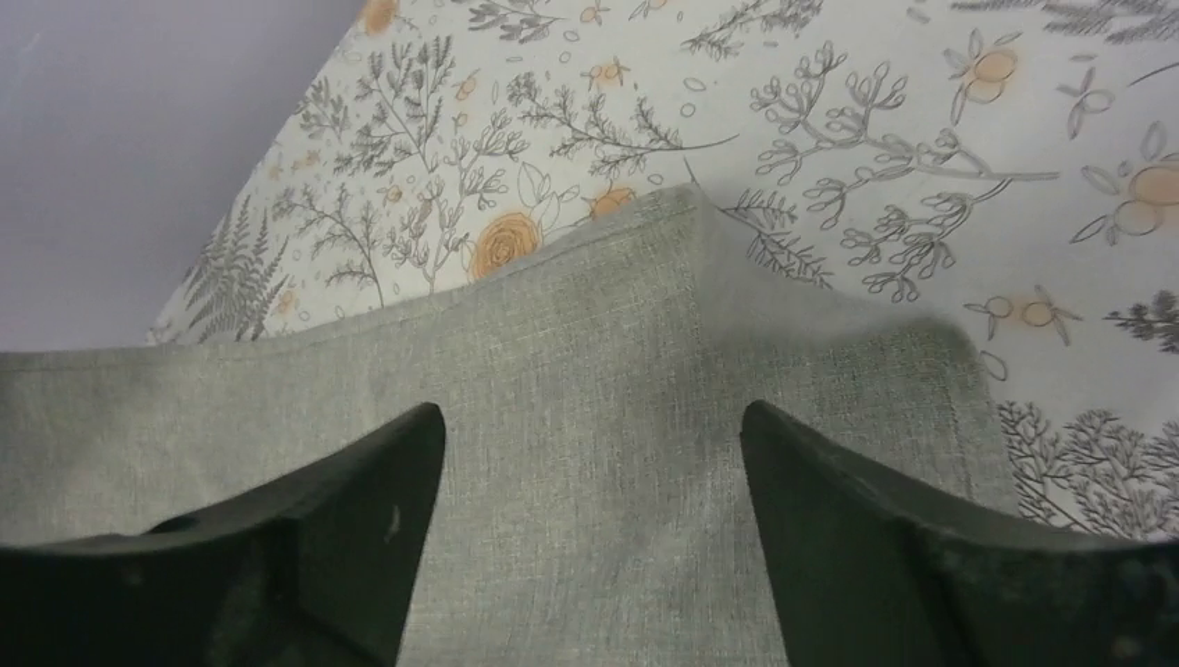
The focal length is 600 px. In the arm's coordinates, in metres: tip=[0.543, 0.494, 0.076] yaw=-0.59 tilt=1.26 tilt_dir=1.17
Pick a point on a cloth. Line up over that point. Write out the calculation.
Cloth: pixel (595, 360)
Going straight down, the gripper lands at: (685, 446)
Error right in the picture: about -0.034 m
Error up in the picture: about 0.035 m
Picture right, in the arm's axes = (cos(yaw), sin(yaw)) = (cos(-0.59), sin(-0.59)) = (0.831, -0.556)
Picture up, in the arm's axes = (-sin(yaw), cos(yaw)) = (0.556, 0.831)
Move = error right * picture right + error up * picture up = -0.034 * (0.831, -0.556) + 0.035 * (0.556, 0.831) = (-0.009, 0.048) m
Target = tip + move = (0.543, 0.494) + (-0.009, 0.048) = (0.534, 0.542) m
Length of the move = sqrt((-0.009)^2 + 0.048^2) = 0.049 m
Lined up before moving (within 0.02 m)? 0.049 >= 0.02, so no
